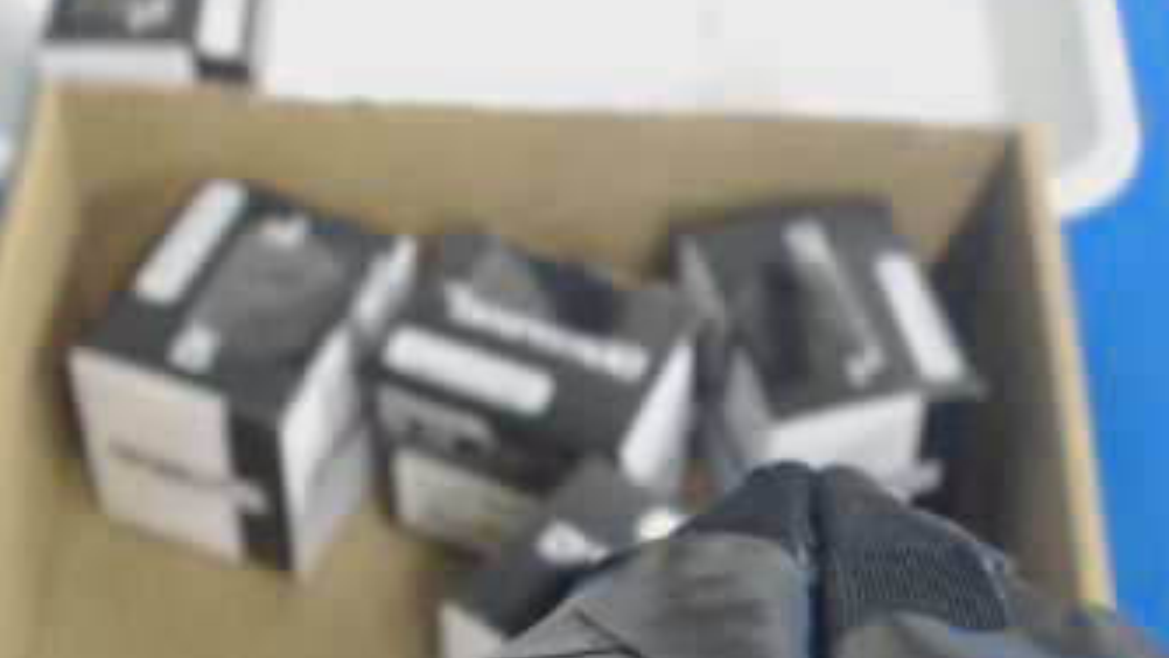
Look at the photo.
Give me the width of the black box at (218, 390), please. Report lengths in centimetres. Roughly is fine. Spell it out.
Answer: five centimetres
